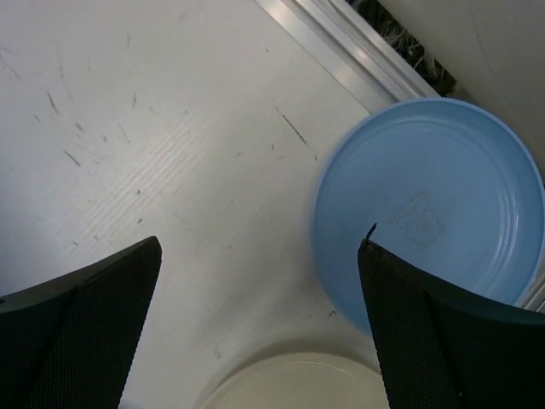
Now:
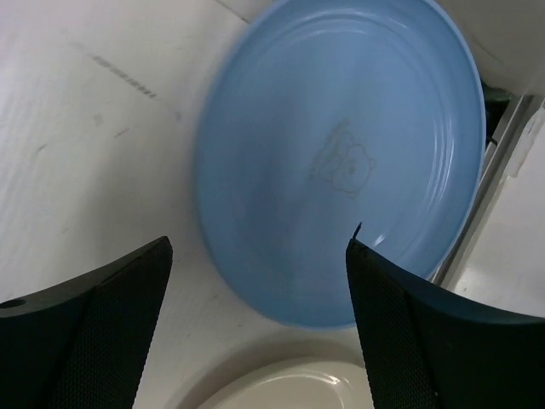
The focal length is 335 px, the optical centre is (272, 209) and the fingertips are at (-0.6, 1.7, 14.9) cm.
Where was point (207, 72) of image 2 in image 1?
[338, 137]
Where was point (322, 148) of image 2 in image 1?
[404, 204]
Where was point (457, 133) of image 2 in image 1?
[522, 214]
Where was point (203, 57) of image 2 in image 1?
[339, 127]
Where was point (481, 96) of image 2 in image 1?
[542, 190]
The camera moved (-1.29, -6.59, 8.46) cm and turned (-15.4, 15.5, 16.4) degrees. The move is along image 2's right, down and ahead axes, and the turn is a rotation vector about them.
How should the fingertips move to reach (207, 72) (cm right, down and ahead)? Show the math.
Same point in image 1: (338, 137)
Lens distortion: small
Corrected for the turn = (338, 137) rotated by (15.4, -15.5, -16.4) degrees = (210, 32)
Parallax in y = 32 - 72 = -40 px
Pixels from centre = 32 - 209 = -177 px
Depth = (focal length * move down - pixels from centre * move ahead) / parallax = (335 * (-6.59) - (-177) * 8.46) / (-40) = (-2207.65 - (-1497.42)) / (-40) = -710.23 / (-40) = 17.8 cm
Right of the camera = (x - centre x) * depth / focal length = (207 - 272) * 17.8 / 335 = -3.5 cm
Down from the camera = (y - centre y) * depth / focal length = (72 - 209) * 17.8 / 335 = -7.3 cm
Offset = (right, down, depth) - fingertips = (-3.5, -7.3, 17.8) - (-0.6, 1.7, 14.9) = (-2.9, -9.0, 2.9) cm
If I closed now, would that point be between the fingertips? no
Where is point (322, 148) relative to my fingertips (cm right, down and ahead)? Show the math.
Same point in image 1: (404, 204)
Lens distortion: small
Corrected for the turn = (404, 204) rotated by (15.4, -15.5, -16.4) degrees = (293, 91)
Parallax in y = 91 - 148 = -57 px
Pixels from centre = 91 - 209 = -118 px
Depth = (focal length * move down - pixels from centre * move ahead) / parallax = (335 * (-6.59) - (-118) * 8.46) / (-57) = (-2207.65 - (-998.28)) / (-57) = -1209.37 / (-57) = 21.2 cm
Right of the camera = (x - centre x) * depth / focal length = (322 - 272) * 21.2 / 335 = 3.2 cm
Down from the camera = (y - centre y) * depth / focal length = (148 - 209) * 21.2 / 335 = -3.9 cm
Offset = (right, down, depth) - fingertips = (3.2, -3.9, 21.2) - (-0.6, 1.7, 14.9) = (3.8, -5.6, 6.3) cm
If I closed now, would that point be between the fingertips? no
